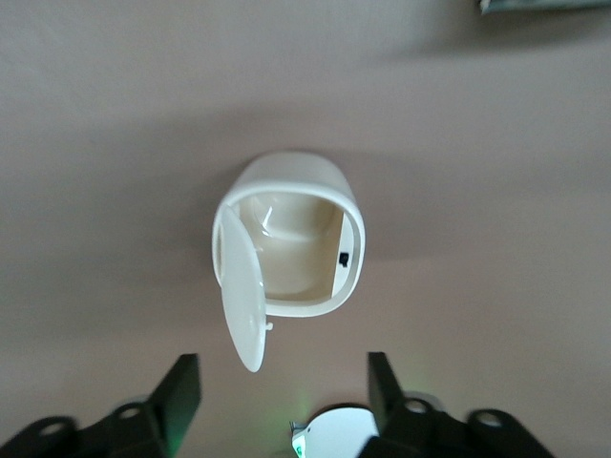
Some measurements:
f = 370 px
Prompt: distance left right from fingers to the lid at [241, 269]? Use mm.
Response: 49 mm left, more or less.

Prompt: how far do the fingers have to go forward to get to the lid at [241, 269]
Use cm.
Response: 15.4 cm.

